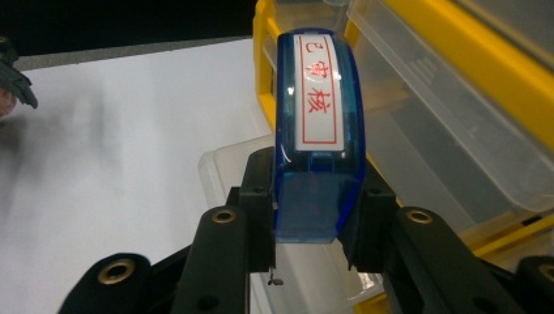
Measured from the camera, the spot at (105,209) is 272 millimeters away.
Measured from the camera, the spot at (457,127) is 97 millimeters away.
Measured from the camera, the spot at (357,211) is 78 millimeters away.
Measured from the camera, the spot at (431,138) is 129 millimeters away.
Measured from the camera, the spot at (216,246) is 61 millimeters away.
Measured from the camera, the spot at (488,161) is 90 millimeters away.
As the crow flies, the spot at (366,81) to the spot at (105,209) is 260 millimeters.
